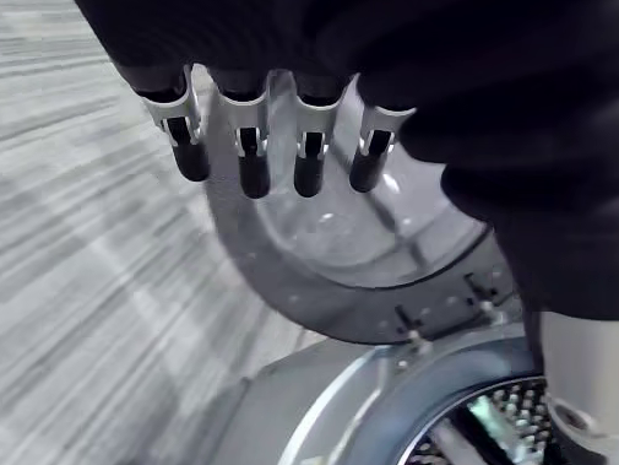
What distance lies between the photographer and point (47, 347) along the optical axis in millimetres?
494

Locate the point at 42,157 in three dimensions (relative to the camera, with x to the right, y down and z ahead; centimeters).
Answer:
(-44.4, -12.3, 63.8)

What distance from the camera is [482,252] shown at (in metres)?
0.349

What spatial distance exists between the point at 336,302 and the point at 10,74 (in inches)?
28.29

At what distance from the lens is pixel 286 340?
83.0cm

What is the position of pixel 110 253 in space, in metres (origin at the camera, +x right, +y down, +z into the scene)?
(-0.333, 0.036, 0.633)

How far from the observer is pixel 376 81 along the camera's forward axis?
6.2cm

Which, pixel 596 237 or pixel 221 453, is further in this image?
pixel 221 453

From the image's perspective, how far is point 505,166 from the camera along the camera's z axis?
0.206 feet

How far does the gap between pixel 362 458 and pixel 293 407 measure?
5.51 inches

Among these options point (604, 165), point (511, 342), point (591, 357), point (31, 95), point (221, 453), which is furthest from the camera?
point (31, 95)

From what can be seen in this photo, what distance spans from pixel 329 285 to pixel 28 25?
842mm

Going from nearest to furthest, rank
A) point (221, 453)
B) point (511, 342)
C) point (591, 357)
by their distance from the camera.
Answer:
point (591, 357) < point (511, 342) < point (221, 453)

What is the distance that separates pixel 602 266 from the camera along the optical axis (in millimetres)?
78

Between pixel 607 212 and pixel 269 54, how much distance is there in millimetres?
67

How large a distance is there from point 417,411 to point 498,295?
5.66 inches

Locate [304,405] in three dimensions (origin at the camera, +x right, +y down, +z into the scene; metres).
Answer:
(-0.007, 0.222, 0.465)

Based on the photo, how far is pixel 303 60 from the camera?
6.6cm

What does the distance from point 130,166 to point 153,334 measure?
360mm

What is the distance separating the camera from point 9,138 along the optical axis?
61.5 centimetres

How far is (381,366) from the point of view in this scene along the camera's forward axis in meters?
0.419

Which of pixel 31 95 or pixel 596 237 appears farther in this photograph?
pixel 31 95

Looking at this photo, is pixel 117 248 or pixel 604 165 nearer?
pixel 604 165
